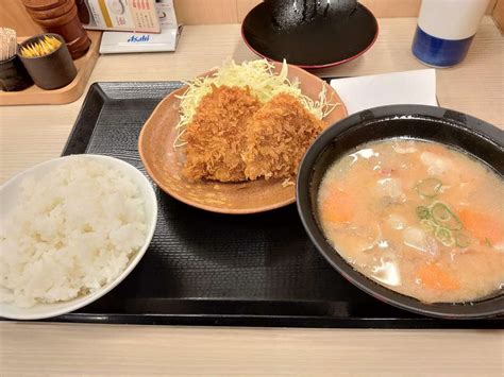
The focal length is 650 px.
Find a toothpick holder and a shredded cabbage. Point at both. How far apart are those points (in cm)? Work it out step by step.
Toothpick holder: at (50, 65), depth ≈ 72.1 cm
Shredded cabbage: at (256, 87), depth ≈ 69.5 cm
Offset in the image plane ≈ 22.9 cm
Depth offset = 72.1 - 69.5 = 2.6 cm
Total distance = √(offset in the image plane² + depth offset²) = √(22.9² + 2.6²) = 23.0 cm
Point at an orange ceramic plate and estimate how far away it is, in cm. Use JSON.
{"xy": [211, 190], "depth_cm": 62.6}
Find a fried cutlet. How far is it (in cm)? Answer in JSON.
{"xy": [219, 135], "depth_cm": 62.7}
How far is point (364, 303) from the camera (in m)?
0.55
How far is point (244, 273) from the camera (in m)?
0.57
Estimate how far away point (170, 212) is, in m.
0.62
